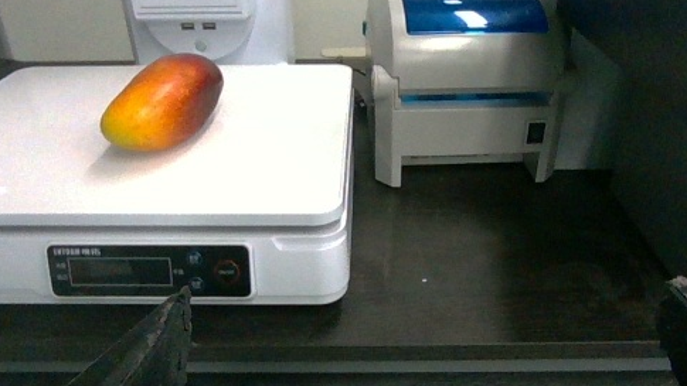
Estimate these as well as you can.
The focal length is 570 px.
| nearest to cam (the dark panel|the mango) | the dark panel |
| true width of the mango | 6.0 cm |
